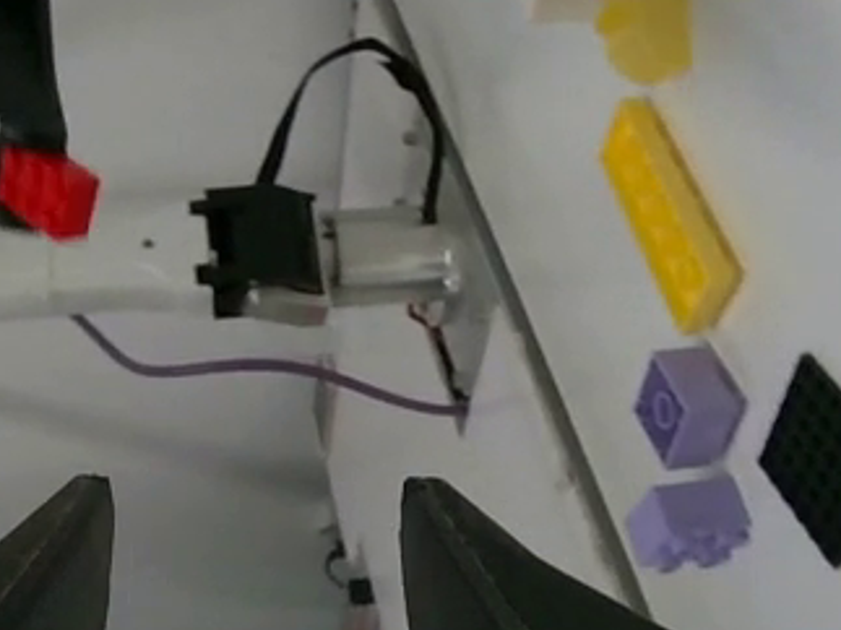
- sideways offset of the lavender brick seen at (x=691, y=407) from fingertips: Right by 14.9cm
- the lavender brick seen at (x=691, y=407) distance from viewpoint: 35.5cm
